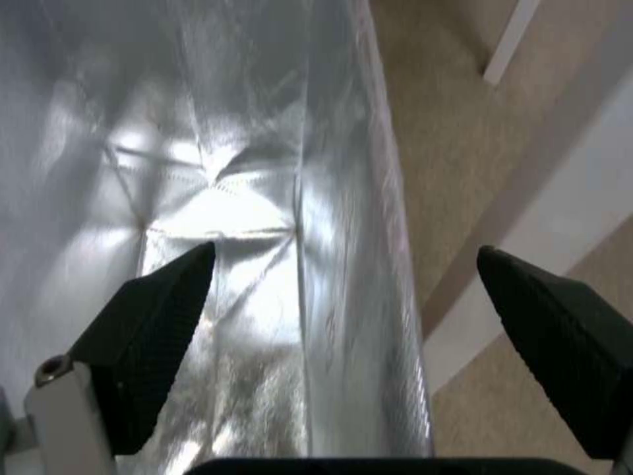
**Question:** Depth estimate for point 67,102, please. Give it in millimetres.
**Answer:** 242 mm.

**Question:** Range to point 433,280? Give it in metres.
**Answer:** 0.394 m.

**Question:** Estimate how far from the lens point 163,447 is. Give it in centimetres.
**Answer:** 29.3 cm.

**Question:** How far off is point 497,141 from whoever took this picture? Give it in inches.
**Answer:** 20.4 in.

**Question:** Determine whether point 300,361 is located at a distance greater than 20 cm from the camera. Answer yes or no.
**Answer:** Yes.

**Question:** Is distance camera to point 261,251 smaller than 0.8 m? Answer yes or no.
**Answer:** Yes.

